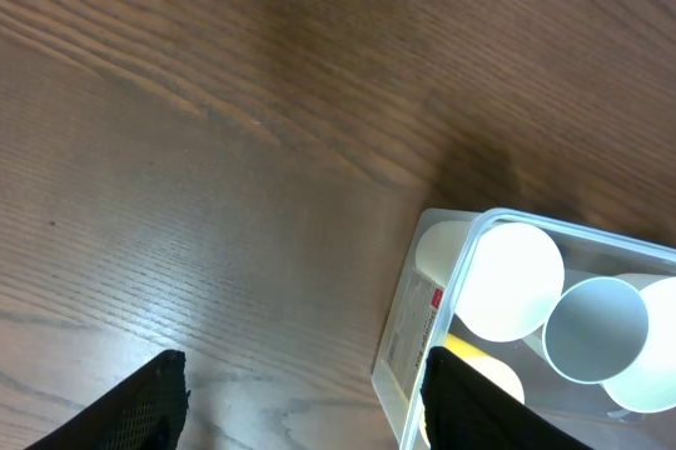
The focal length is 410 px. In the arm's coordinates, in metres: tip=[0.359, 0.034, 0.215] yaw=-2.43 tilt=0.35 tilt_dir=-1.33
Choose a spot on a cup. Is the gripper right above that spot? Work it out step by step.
Cup: pixel (650, 388)
Where the gripper would land: (247, 227)
Offset right in the image ≈ 0.336 m
Offset up in the image ≈ -0.138 m
Image right, in the arm's axes = (cos(yaw), sin(yaw)) = (cos(-2.43), sin(-2.43)) = (-0.757, -0.653)
Image up, in the arm's axes = (-sin(yaw), cos(yaw)) = (0.653, -0.757)
Move = offset right × image right + offset up × image up = 0.336 × (-0.757, -0.653) + (-0.138) × (0.653, -0.757) = (-0.344, -0.115) m
Target = tip + move = (0.359, 0.034) + (-0.344, -0.115) = (0.015, -0.081) m
Distance to move = √((-0.344)² + (-0.115)²) = 0.363 m
Lined up (within 0.02 m)? 0.363 ≥ 0.02, so no
